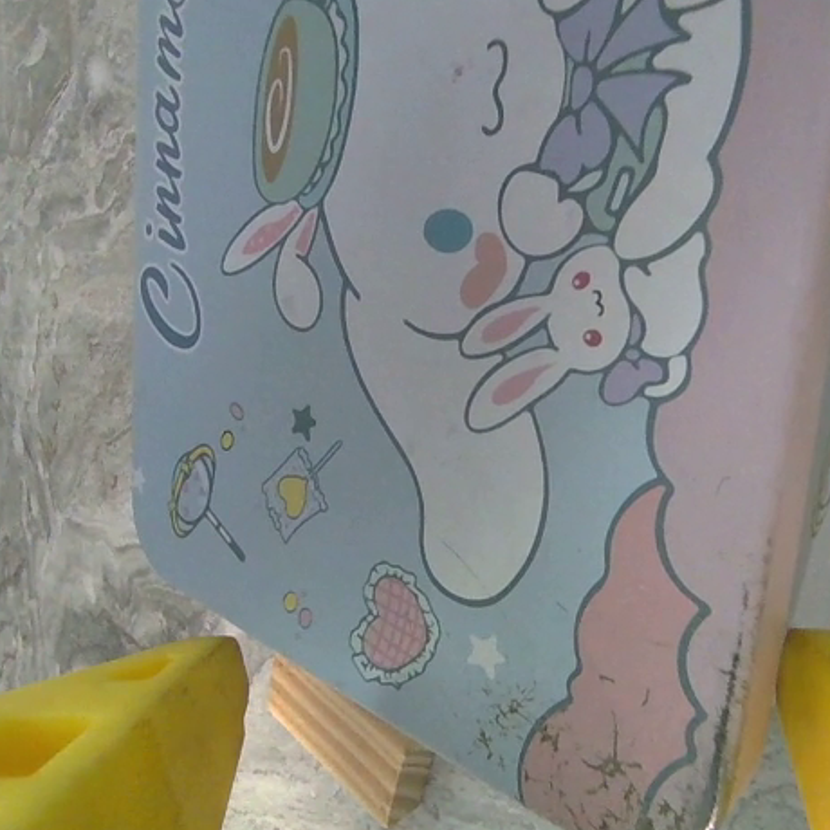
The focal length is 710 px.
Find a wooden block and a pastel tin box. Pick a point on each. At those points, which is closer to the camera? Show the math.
Wooden block: at (345, 740), depth ≈ 20.7 cm
Pastel tin box: at (506, 334), depth ≈ 8.6 cm
Compare the depths: 8.6 < 20.7
Closer: pastel tin box
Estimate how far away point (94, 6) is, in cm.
30.2
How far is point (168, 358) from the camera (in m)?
0.135
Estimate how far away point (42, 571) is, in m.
0.384
